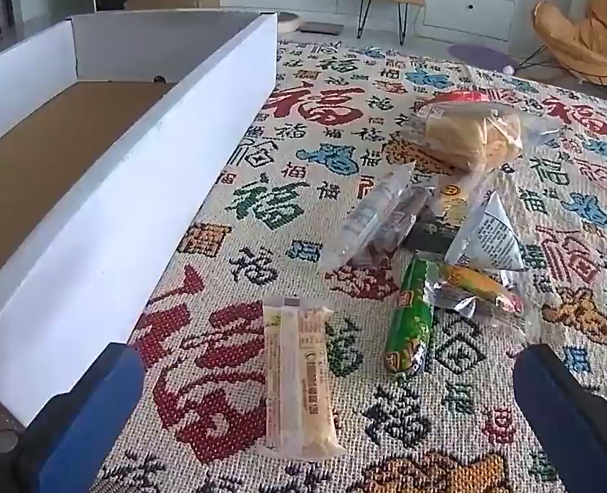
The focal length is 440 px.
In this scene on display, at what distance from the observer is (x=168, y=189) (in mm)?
275

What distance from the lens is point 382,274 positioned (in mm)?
300

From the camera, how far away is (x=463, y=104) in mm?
379

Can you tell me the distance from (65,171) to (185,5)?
2.613m

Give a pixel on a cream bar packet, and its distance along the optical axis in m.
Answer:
(300,374), 0.219 m

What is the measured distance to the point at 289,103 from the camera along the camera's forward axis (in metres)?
0.498

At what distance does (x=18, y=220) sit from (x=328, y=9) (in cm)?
276.6

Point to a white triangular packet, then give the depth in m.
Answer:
[487, 239], 0.263 m

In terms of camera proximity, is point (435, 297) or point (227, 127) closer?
point (435, 297)

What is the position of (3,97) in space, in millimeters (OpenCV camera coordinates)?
(-362, -170, 411)

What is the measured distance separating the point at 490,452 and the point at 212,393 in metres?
0.152

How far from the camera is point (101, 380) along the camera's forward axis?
89 mm

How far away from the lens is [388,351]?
231 mm

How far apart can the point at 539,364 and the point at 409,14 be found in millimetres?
2901

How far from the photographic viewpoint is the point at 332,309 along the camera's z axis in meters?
0.273

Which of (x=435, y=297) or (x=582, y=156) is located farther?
(x=582, y=156)

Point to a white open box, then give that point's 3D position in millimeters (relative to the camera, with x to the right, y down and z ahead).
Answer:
(49,172), at (-249, -68, 372)

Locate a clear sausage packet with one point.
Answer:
[380, 214]

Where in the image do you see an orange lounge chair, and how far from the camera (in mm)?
[604,31], 1781 mm

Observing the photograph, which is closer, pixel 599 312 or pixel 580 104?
pixel 599 312

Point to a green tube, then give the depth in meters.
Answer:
[409, 315], 0.244 meters

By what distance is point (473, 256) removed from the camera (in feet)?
0.866

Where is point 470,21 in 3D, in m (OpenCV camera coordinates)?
(1.074, -1.449, 2.415)
